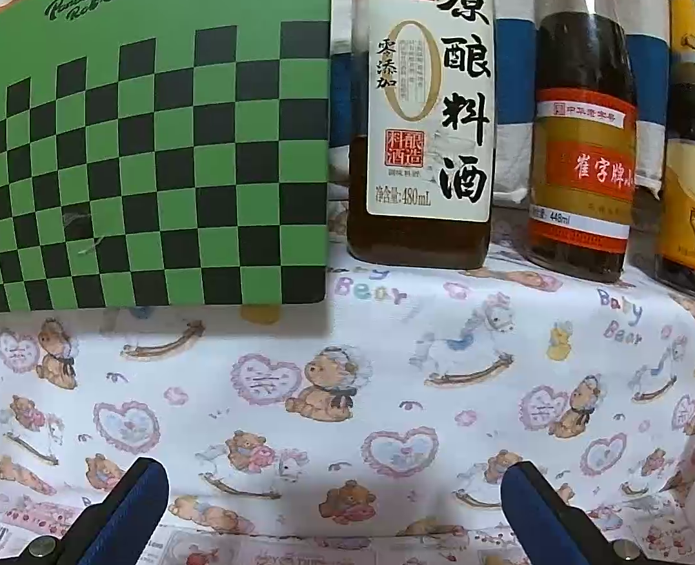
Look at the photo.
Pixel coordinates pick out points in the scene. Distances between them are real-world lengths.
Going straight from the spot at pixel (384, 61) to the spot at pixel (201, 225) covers 110 mm.
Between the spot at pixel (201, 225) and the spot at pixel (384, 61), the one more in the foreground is the spot at pixel (201, 225).
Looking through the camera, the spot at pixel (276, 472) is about 175 mm away.
